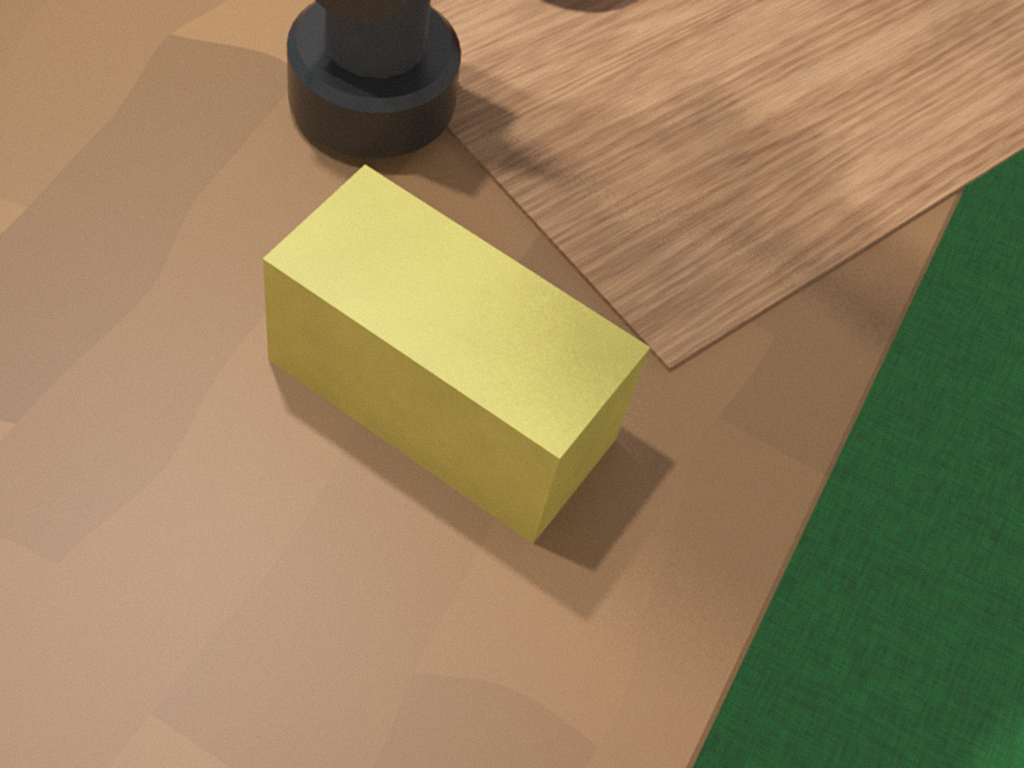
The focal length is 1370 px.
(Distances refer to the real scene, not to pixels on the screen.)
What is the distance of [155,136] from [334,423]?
156 millimetres

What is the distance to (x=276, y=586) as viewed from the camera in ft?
1.54

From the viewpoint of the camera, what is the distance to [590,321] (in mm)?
468

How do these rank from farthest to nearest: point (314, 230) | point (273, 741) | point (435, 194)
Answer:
point (435, 194) → point (314, 230) → point (273, 741)

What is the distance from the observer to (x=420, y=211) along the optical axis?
484mm

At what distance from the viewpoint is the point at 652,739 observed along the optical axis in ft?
1.50

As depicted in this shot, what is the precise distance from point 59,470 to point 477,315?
6.23 inches

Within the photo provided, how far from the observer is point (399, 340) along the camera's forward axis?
45.4 cm

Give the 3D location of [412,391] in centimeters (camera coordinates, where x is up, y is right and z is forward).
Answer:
(-0.3, -3.4, 46.6)

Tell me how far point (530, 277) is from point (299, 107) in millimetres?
151

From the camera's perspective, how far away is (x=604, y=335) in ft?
1.53

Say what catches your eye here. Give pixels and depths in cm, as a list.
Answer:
- block (448, 349): 45.4 cm

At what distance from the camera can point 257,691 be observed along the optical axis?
450 millimetres

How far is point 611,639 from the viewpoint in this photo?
47.5cm

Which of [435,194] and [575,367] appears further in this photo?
[435,194]

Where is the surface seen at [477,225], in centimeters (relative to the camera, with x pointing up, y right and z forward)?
(6.5, -1.4, 56.4)

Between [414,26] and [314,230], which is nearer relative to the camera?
[314,230]
